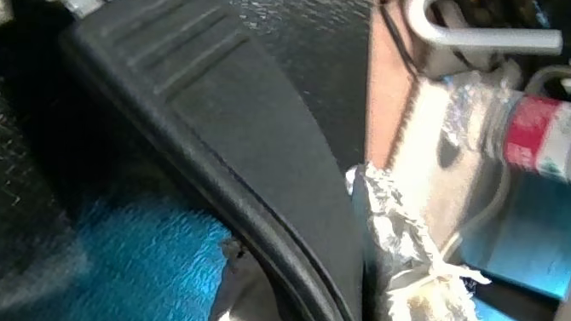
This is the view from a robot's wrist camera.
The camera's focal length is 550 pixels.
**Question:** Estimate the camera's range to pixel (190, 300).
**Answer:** 317 mm

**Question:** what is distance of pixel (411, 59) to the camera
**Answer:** 467 mm

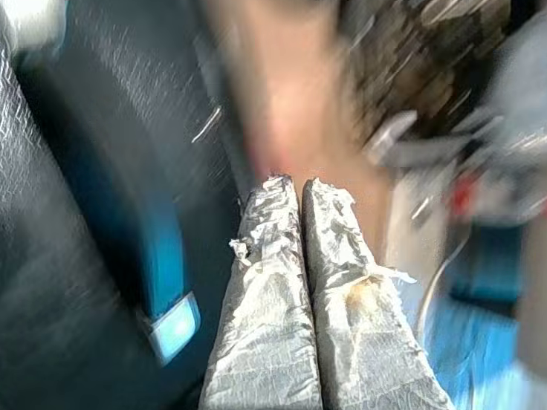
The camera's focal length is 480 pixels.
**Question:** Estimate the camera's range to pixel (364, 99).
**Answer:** 632 mm

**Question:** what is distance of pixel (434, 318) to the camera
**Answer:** 855 mm

